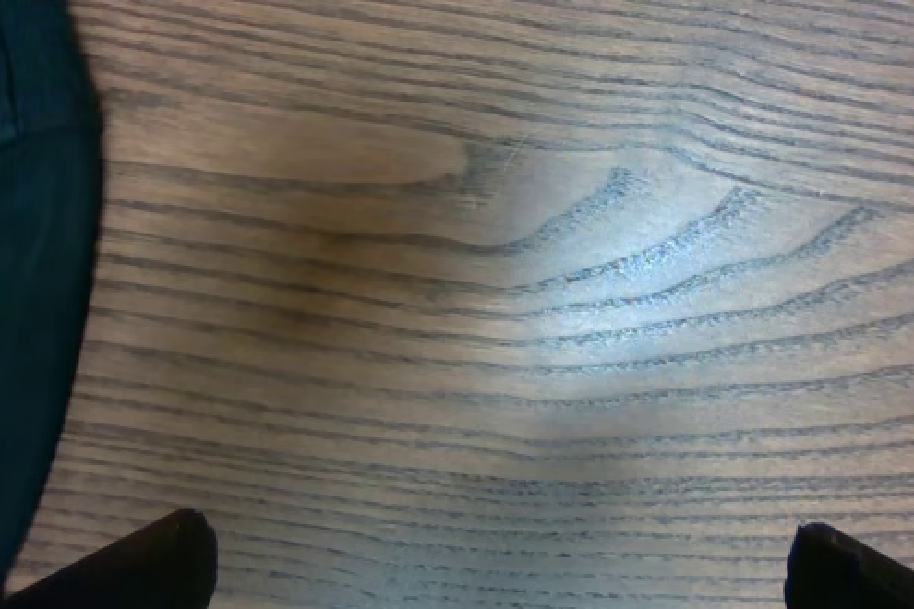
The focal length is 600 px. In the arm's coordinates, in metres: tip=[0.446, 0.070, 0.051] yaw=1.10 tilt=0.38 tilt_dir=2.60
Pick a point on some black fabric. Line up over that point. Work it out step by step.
Black fabric: at (6, 109)
Going straight down, the gripper lands at: (495, 450)
Offset right in the picture ≈ -0.111 m
Offset up in the picture ≈ 0.079 m
Picture right, in the arm's axes = (cos(yaw), sin(yaw)) = (cos(1.10), sin(1.10)) = (0.454, 0.891)
Picture up, in the arm's axes = (-sin(yaw), cos(yaw)) = (-0.891, 0.454)
Move = offset right × picture right + offset up × picture up = -0.111 × (0.454, 0.891) + 0.079 × (-0.891, 0.454) = (-0.121, -0.063) m
Target = tip + move = (0.446, 0.070) + (-0.121, -0.063) = (0.325, 0.007) m
Length of the move = √((-0.121)² + (-0.063)²) = 0.136 m
Lined up before the move (within 0.02 m)? 0.136 ≥ 0.02, so no
